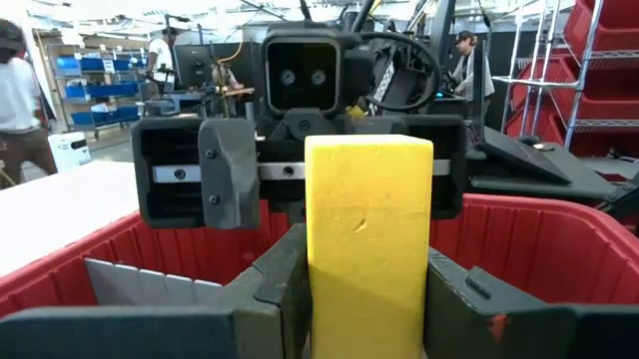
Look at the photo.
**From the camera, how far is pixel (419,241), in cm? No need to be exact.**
I'd estimate 8 cm.

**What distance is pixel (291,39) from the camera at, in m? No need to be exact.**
Approximately 0.19 m.

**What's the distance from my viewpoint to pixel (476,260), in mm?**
I'd estimate 450 mm.

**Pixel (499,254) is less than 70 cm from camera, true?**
yes

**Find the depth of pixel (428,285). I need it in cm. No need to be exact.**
8 cm from the camera.

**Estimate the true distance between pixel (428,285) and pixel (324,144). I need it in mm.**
Around 44 mm, point to point.

